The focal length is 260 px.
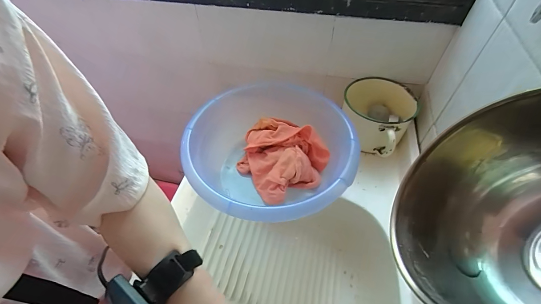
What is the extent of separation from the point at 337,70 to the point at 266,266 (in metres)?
0.455

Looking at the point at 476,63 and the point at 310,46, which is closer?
the point at 476,63

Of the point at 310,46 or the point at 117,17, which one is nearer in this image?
the point at 310,46

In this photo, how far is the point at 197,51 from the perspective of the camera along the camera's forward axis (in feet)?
2.231

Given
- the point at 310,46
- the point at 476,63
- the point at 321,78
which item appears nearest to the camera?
the point at 476,63

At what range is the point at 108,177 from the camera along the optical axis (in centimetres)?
27.7

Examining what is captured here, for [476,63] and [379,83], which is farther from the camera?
[379,83]

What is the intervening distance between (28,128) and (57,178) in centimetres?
7.1

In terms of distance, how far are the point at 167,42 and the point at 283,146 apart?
42.8 centimetres

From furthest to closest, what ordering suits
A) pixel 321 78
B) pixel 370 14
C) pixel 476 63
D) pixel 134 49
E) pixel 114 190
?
pixel 134 49, pixel 321 78, pixel 370 14, pixel 476 63, pixel 114 190

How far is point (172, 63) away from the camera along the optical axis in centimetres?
73.4

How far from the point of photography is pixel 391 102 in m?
0.607

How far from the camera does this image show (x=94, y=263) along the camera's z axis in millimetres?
569

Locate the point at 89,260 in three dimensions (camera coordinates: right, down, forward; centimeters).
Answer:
(-38.5, 23.1, 56.0)

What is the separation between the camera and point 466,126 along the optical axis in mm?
223

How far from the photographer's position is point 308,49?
1.914 ft

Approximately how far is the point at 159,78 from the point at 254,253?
0.574 metres

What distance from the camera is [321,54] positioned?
1.927ft

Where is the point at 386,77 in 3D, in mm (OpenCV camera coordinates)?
(262, -170, 597)

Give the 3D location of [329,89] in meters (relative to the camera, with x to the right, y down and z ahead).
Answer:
(0.144, -0.154, 0.647)

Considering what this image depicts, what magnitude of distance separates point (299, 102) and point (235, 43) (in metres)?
0.214

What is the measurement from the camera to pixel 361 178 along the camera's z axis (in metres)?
0.551

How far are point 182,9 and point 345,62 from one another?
385 mm
